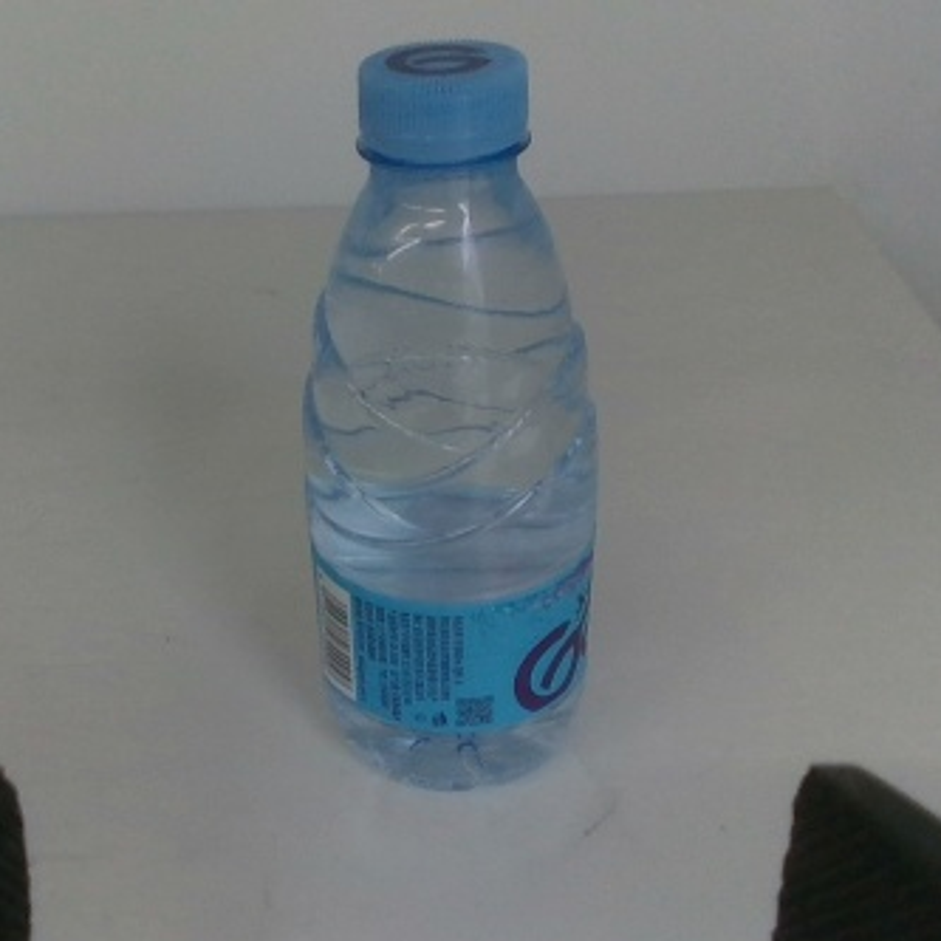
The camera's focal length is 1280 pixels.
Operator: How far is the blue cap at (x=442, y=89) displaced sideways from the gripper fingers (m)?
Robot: right 0.011 meters
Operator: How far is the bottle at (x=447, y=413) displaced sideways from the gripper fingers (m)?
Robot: right 0.014 meters
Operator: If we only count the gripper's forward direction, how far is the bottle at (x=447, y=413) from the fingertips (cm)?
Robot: about 14.0 centimeters
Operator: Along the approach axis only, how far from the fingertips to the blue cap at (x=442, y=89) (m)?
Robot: about 0.133 meters
